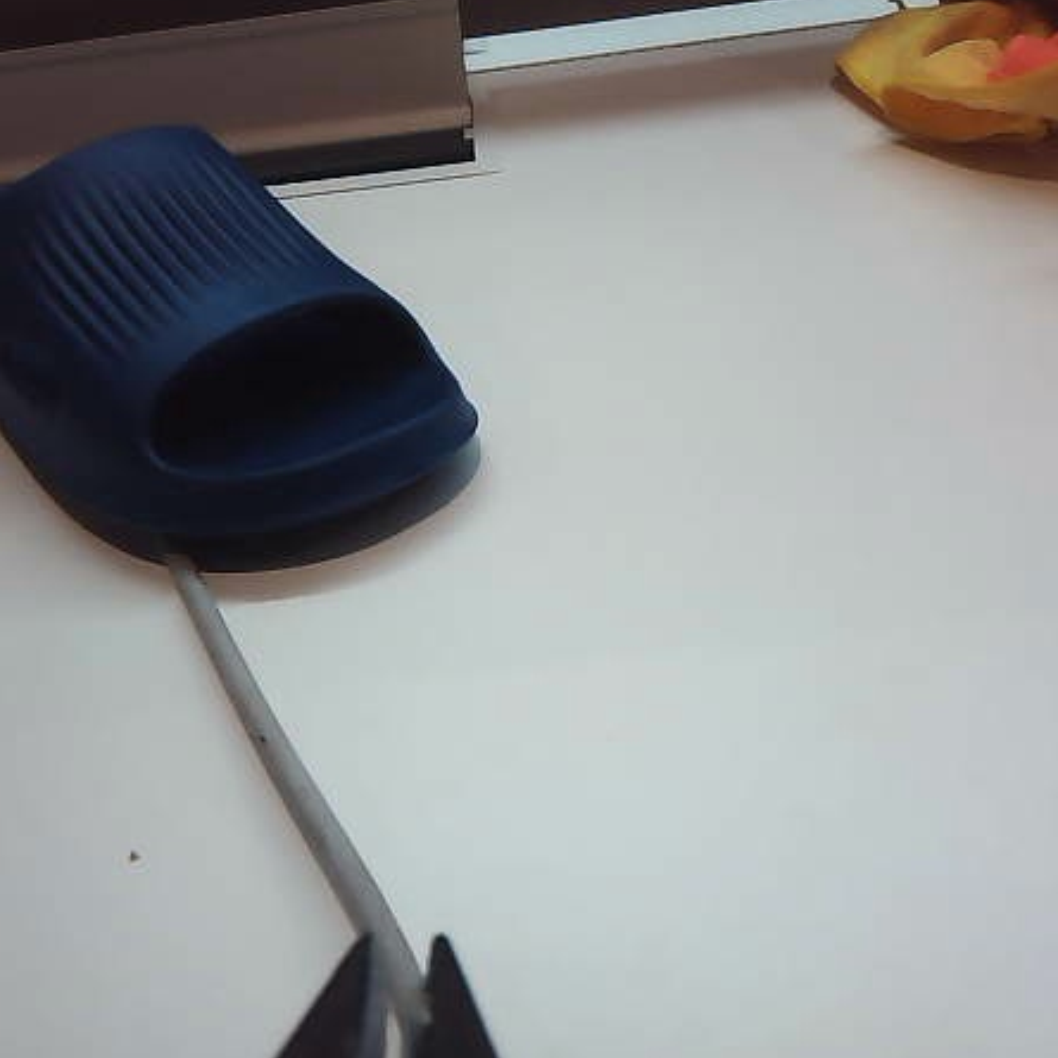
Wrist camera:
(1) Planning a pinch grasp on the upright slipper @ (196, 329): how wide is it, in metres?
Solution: Just about 0.154 m.
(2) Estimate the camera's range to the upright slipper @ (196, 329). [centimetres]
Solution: Roughly 30.8 cm.
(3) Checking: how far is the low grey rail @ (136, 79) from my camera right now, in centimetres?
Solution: Close to 58.4 cm.
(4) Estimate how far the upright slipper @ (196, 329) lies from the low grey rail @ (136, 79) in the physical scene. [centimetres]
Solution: Somewhere around 35.0 cm.
